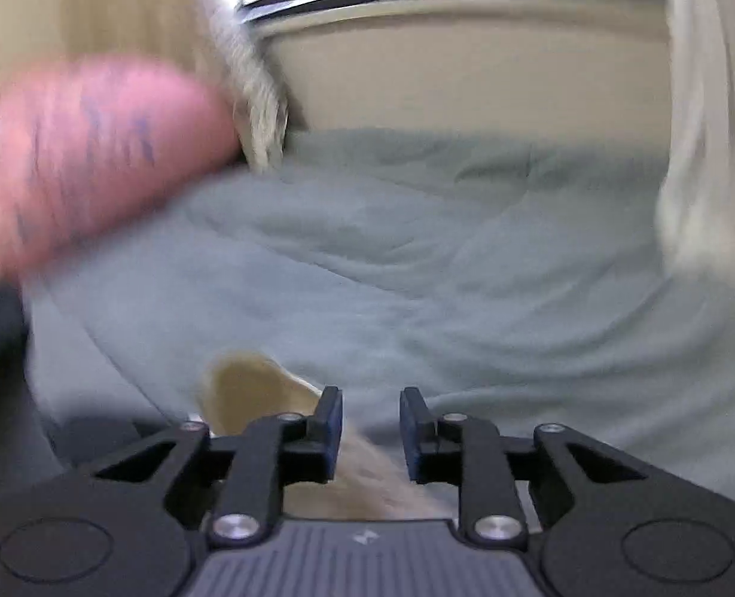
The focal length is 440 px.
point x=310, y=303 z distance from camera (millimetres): 479
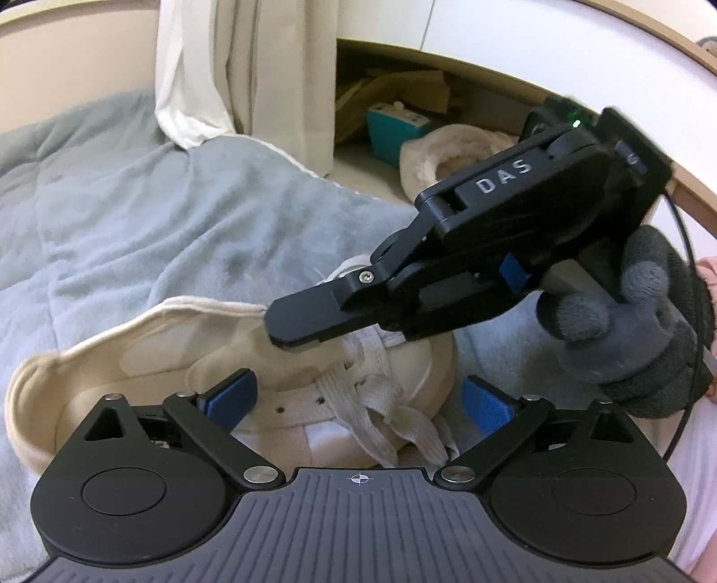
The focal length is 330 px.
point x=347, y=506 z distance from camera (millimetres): 52
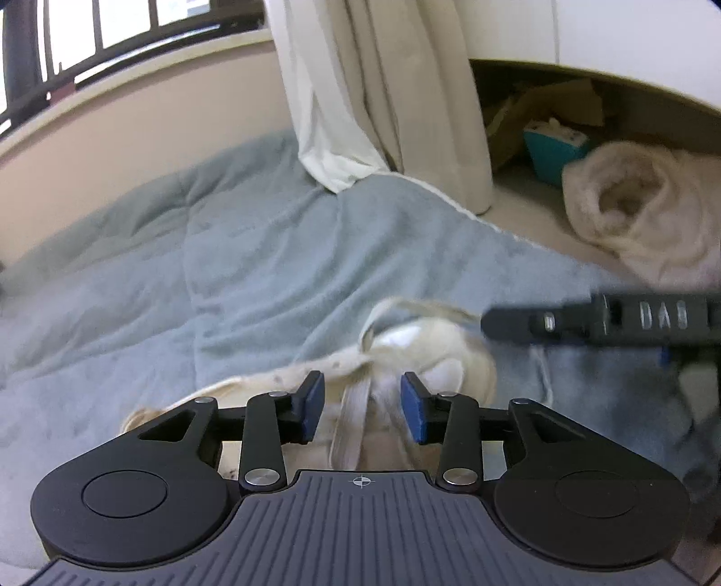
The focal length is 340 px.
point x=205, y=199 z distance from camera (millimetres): 553
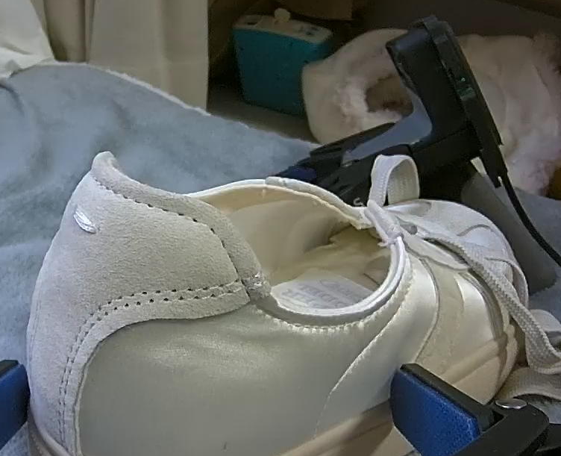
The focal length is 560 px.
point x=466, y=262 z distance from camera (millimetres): 183
